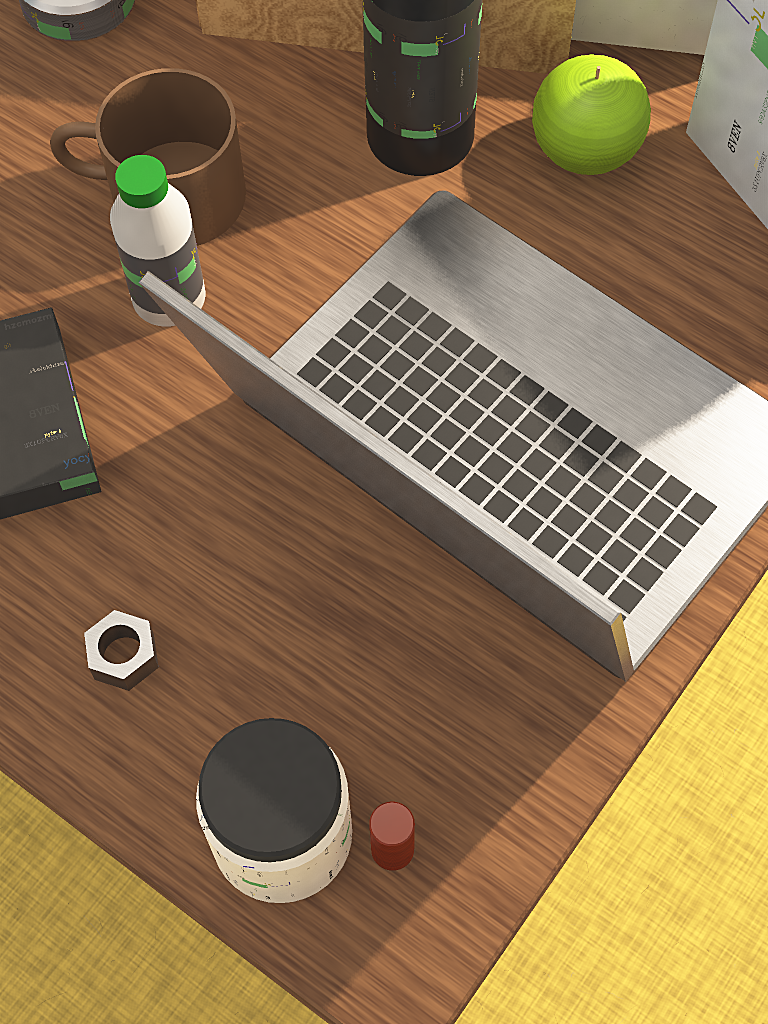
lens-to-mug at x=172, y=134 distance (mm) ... 1120
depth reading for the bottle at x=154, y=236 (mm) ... 981
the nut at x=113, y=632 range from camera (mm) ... 956
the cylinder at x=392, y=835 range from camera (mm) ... 856
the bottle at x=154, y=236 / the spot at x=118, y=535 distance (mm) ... 185
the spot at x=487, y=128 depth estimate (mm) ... 1135
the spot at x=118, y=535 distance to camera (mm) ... 997
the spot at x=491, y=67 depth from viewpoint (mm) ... 1160
